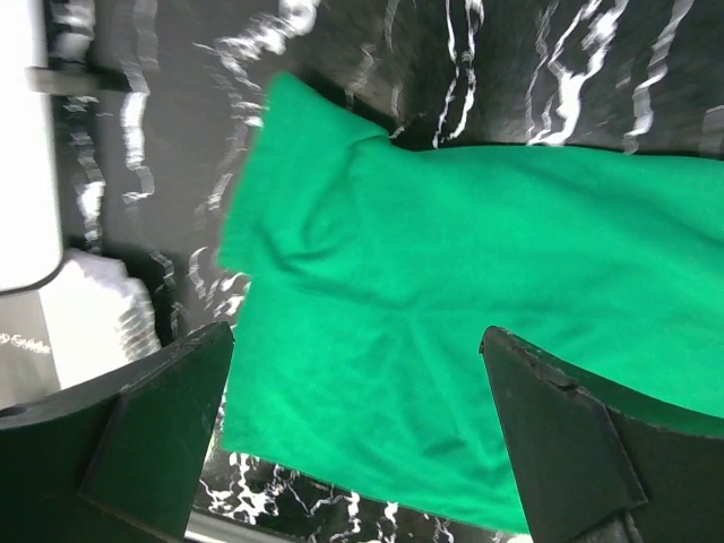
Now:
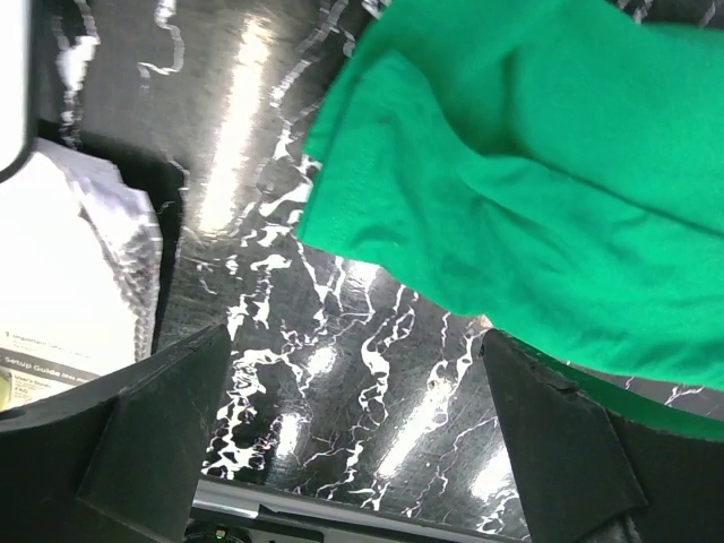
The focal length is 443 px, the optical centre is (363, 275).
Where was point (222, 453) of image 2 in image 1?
[241, 497]
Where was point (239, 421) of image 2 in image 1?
[247, 466]
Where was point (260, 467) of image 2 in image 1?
[275, 513]
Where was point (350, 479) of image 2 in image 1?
[356, 529]
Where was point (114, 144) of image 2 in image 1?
[123, 248]
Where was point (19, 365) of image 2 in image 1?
hidden
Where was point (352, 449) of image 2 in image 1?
[349, 497]
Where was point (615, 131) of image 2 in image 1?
[480, 186]
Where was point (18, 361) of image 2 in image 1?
hidden
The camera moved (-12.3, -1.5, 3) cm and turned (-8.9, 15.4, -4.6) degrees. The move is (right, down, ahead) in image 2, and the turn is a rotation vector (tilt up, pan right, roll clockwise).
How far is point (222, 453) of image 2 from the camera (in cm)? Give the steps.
Match in image 1: (241, 497)
Lens distortion: small
Without the rotation = (241, 497) rotated by (8.9, -15.4, 4.6) degrees = (96, 422)
Disparity in x = 96 − 222 = -126 px
Pixels from centre = 96 − 363 = -267 px
Depth = (focal length × move right − pixels from centre × move ahead) / disparity = (443 × (-12.3) − (-267) × 3) / (-126) = (-5448.9 − (-801)) / (-126) = -4647.9 / (-126) = 36.9 cm
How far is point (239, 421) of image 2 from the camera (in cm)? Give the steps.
Match in image 1: (247, 466)
Lens distortion: small
Without the rotation = (247, 466) rotated by (8.9, -15.4, 4.6) degrees = (103, 391)
Disparity in x = 103 − 239 = -136 px
Pixels from centre = 103 − 363 = -260 px
Depth = (focal length × move right − pixels from centre × move ahead) / disparity = (443 × (-12.3) − (-260) × 3) / (-136) = (-5448.9 − (-780)) / (-136) = -4668.9 / (-136) = 34.3 cm
